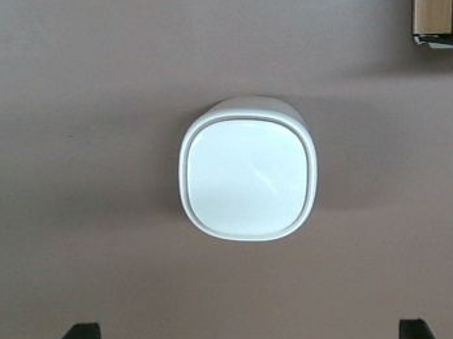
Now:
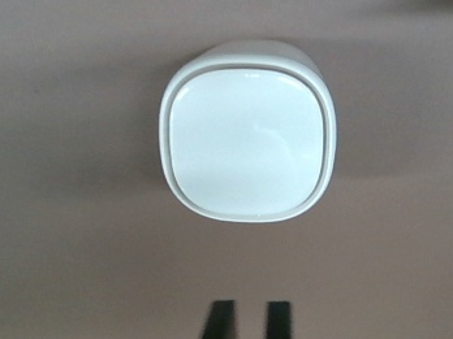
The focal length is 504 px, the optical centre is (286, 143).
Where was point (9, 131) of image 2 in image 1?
[46, 169]
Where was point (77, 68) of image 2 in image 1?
[106, 117]
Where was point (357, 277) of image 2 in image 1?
[337, 296]
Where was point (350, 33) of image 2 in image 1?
[329, 91]
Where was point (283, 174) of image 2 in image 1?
[275, 202]
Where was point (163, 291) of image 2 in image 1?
[170, 309]
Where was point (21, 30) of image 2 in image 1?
[62, 87]
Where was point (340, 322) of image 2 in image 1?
[323, 338]
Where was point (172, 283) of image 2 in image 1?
[178, 302]
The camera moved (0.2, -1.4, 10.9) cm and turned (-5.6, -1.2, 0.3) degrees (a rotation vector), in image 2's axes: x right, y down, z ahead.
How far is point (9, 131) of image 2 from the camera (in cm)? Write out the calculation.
In image 1: (46, 169)
Lens distortion: small
Corrected for the turn = (46, 169) rotated by (5.6, 1.2, -0.3) degrees = (59, 121)
Disparity in x = 59 - 9 = 50 px
Pixels from centre = 59 - 286 = -227 px
Depth = (focal length * move right - pixels from centre * move ahead) / disparity = (504 * 0.2 - (-227) * 10.9) / 50 = (100.8 - (-2474.3)) / 50 = 2575.1 / 50 = 51.5 cm
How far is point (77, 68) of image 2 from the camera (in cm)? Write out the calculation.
In image 1: (106, 117)
Lens distortion: small
Corrected for the turn = (106, 117) rotated by (5.6, 1.2, -0.3) degrees = (116, 68)
Disparity in x = 116 - 77 = 39 px
Pixels from centre = 116 - 286 = -170 px
Depth = (focal length * move right - pixels from centre * move ahead) / disparity = (504 * 0.2 - (-170) * 10.9) / 39 = (100.8 - (-1853)) / 39 = 1953.8 / 39 = 50.1 cm
